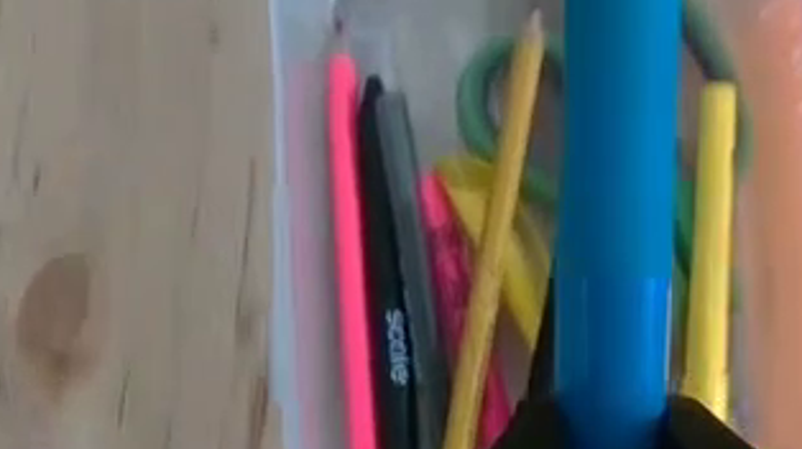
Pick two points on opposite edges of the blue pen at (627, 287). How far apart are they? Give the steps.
Actual span ≈ 1.3 cm
Edges: (554, 286), (669, 289)
Span in pixels = √((669 − 554)² + (289 − 286)²) = 115 px
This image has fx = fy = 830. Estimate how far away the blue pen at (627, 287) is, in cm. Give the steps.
Depth = focal length × actual span ÷ span in pixels = 830 × 1.3 ÷ 115 = 9.4 cm
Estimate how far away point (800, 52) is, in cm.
20.9
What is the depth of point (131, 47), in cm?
22.4
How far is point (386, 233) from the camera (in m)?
0.211
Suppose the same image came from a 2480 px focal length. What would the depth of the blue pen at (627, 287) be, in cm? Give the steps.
Depth = focal length × actual span ÷ span in pixels = 2480 × 1.3 ÷ 115 = 28.0 cm
